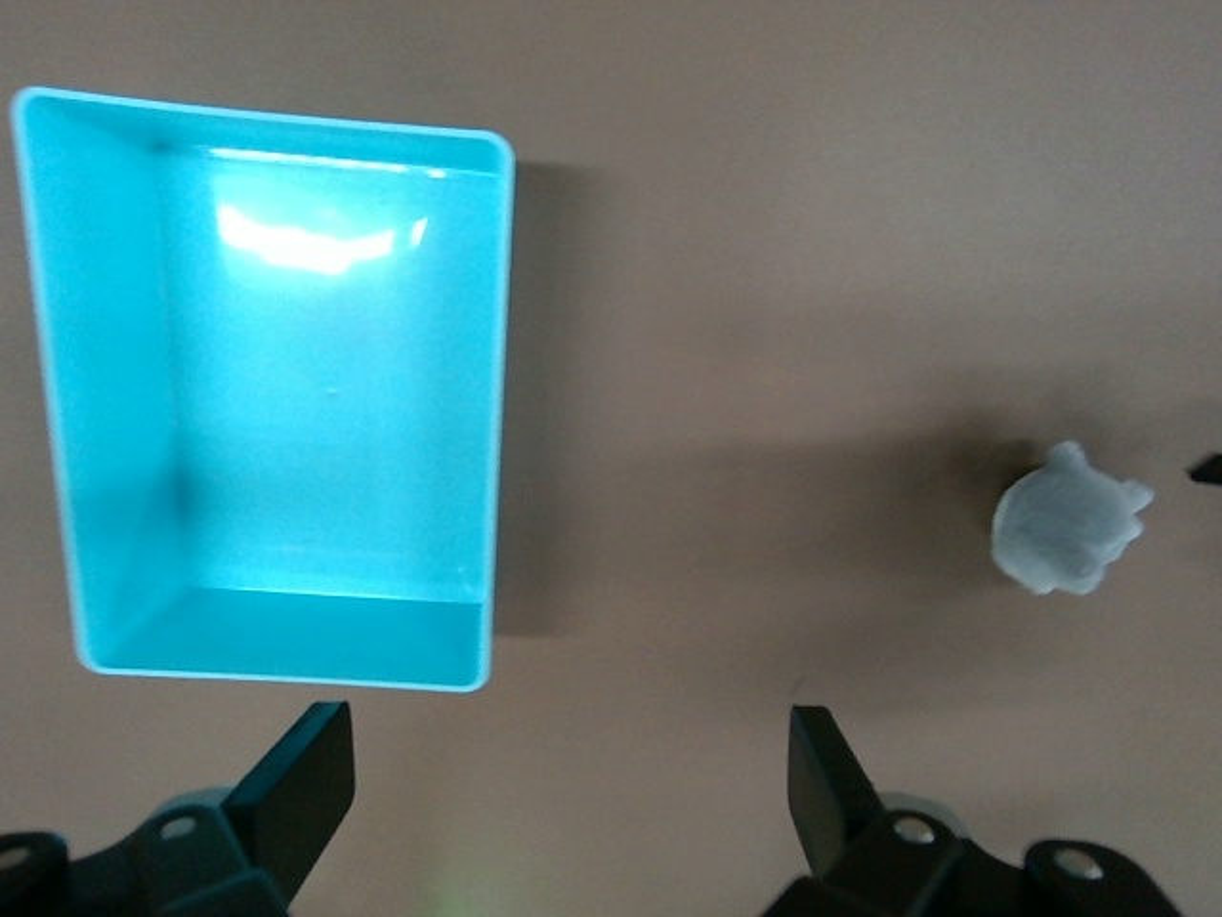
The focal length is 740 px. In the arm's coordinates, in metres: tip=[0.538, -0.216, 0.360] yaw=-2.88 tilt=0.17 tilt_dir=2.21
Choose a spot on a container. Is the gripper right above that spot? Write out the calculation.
Container: pixel (327, 423)
Spot straight below the gripper: (569, 429)
Offset right in the picture: about -0.165 m
Offset up in the picture: about 0.010 m
Picture right, in the arm's axes = (cos(yaw), sin(yaw)) = (cos(-2.88), sin(-2.88)) = (-0.966, -0.259)
Picture up, in the arm's axes = (-sin(yaw), cos(yaw)) = (0.259, -0.966)
Move = offset right * picture right + offset up * picture up = -0.165 * (-0.966, -0.259) + 0.010 * (0.259, -0.966) = (0.162, 0.033) m
Goal = tip + move = (0.538, -0.216) + (0.162, 0.033) = (0.700, -0.183) m
Length of the move = sqrt(0.162^2 + 0.033^2) = 0.165 m
Lined up (within 0.02 m)? 0.165 >= 0.02, so no
